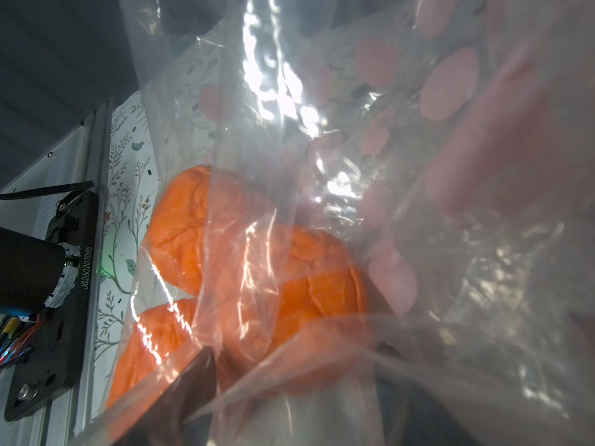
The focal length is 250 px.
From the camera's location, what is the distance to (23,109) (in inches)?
15.48

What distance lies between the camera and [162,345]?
0.365ft

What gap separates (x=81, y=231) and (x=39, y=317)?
7.7 centimetres

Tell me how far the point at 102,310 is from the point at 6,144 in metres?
0.41

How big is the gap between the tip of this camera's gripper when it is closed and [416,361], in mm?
54

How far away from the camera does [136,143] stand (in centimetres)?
30.8

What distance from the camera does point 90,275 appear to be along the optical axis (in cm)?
24.0

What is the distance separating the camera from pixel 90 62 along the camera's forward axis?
0.38m

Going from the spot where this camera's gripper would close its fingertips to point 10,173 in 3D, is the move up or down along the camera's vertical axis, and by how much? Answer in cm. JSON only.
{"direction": "up", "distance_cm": 13.0}

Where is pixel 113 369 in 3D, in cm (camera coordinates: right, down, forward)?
(-13.0, 9.7, 18.1)

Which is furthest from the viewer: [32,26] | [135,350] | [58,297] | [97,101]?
[97,101]

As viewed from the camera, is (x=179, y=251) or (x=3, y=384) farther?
(x=3, y=384)

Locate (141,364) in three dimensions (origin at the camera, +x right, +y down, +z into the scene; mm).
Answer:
(-69, 58, 112)

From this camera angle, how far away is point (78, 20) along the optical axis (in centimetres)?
34.5

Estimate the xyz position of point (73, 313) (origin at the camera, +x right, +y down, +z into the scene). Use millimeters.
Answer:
(-187, 70, 213)

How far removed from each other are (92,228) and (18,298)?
0.258 feet

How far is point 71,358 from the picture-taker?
0.20 metres

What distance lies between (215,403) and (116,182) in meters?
0.29

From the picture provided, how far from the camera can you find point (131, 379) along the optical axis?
0.11m

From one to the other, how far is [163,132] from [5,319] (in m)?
0.23

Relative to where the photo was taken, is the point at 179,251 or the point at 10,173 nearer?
the point at 179,251

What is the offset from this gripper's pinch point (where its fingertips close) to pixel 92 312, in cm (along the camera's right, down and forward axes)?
(-17.7, 2.3, 12.2)

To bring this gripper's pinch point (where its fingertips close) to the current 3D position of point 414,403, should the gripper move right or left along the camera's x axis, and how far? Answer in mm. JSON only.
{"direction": "right", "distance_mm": 30}

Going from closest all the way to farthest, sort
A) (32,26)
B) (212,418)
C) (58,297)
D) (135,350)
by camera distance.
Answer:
1. (212,418)
2. (135,350)
3. (58,297)
4. (32,26)

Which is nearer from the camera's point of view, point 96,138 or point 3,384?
point 3,384

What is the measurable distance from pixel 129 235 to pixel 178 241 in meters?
0.14

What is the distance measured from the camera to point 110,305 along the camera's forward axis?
0.691 feet
